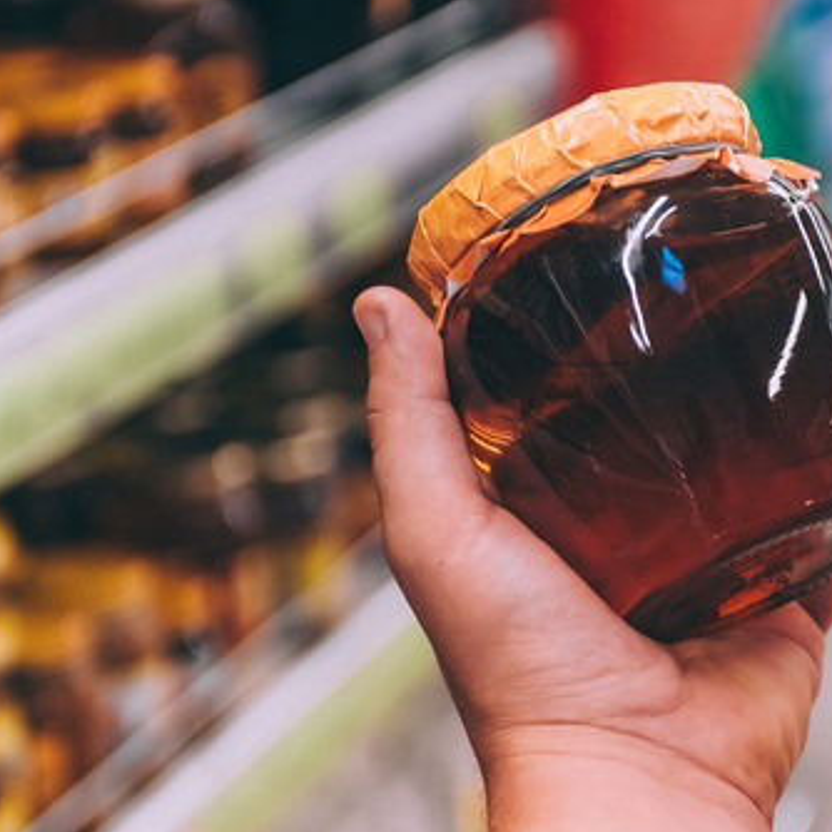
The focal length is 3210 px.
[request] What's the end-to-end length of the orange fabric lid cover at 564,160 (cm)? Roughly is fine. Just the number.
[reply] 8
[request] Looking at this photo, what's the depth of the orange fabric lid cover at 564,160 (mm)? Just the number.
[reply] 748
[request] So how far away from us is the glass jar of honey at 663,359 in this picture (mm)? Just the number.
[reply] 736
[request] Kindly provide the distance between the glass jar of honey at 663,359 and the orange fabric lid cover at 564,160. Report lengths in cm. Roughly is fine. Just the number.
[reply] 5
